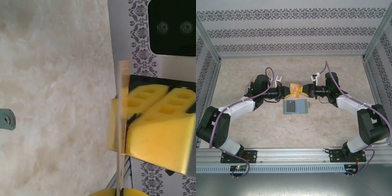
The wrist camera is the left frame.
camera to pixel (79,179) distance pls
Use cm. 44.3cm from the camera.
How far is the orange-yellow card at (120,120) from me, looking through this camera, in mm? Looks like 99mm.
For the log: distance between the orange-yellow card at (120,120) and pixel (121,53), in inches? I'd say 23.9in.
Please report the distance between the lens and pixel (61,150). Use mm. It's about 391mm away.
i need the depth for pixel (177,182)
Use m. About 0.699m.
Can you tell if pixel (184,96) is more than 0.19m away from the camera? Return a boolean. False
